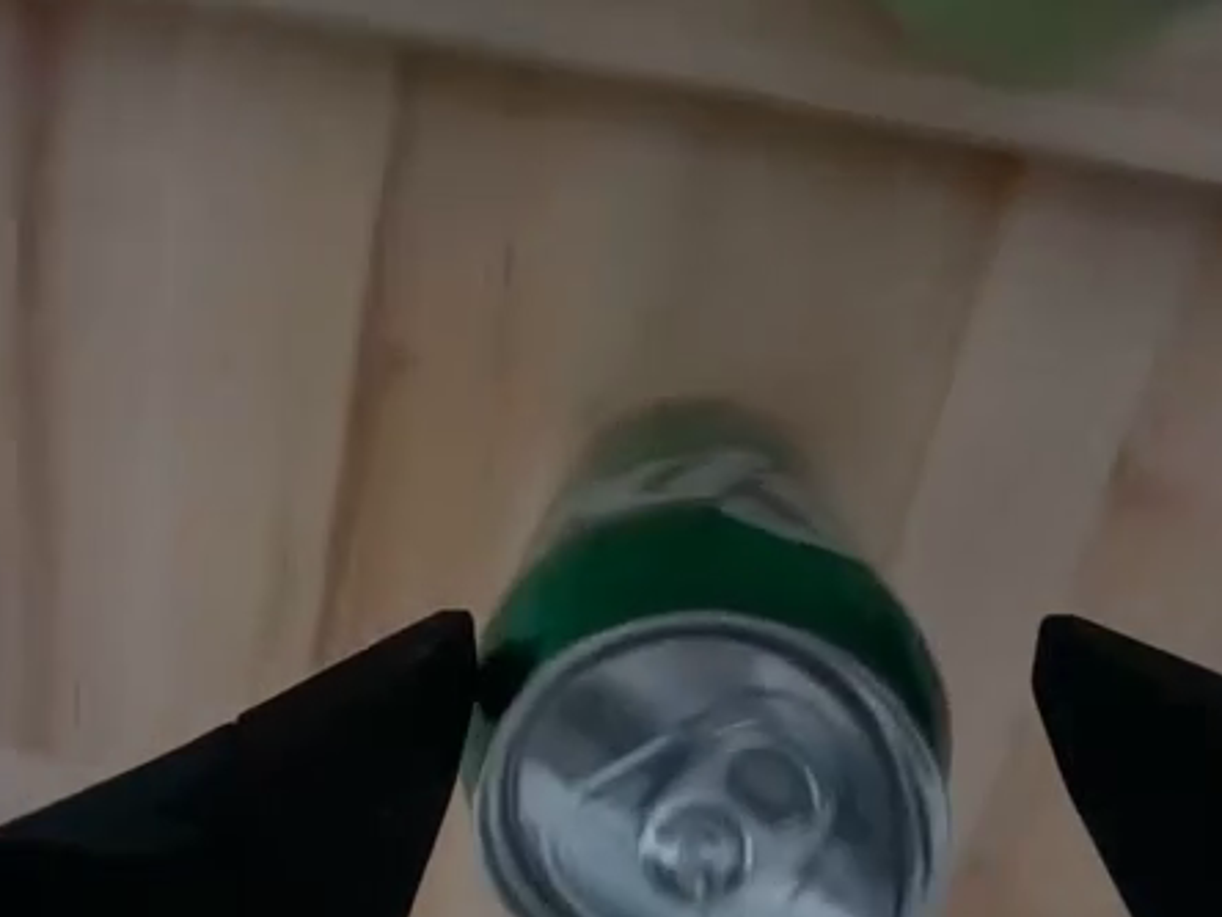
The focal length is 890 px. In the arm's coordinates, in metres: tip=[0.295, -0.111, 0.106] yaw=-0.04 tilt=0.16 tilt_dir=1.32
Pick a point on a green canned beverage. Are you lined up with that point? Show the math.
Green canned beverage: pixel (705, 775)
Going straight down, the gripper lands at: (765, 659)
Gap right in the image ≈ -0.008 m
Gap up in the image ≈ -0.010 m
Image right, in the arm's axes = (cos(yaw), sin(yaw)) = (cos(-0.04), sin(-0.04)) = (0.999, -0.040)
Image up, in the arm's axes = (-sin(yaw), cos(yaw)) = (0.040, 0.999)
Move = gap right × image right + gap up × image up = -0.008 × (0.999, -0.040) + (-0.010) × (0.040, 0.999) = (-0.008, -0.010) m
New position = tip + move = (0.295, -0.111) + (-0.008, -0.010) = (0.287, -0.121) m
Length of the move = √((-0.008)² + (-0.010)²) = 0.013 m
Lined up (within 0.02 m)? 0.013 < 0.02, so yes
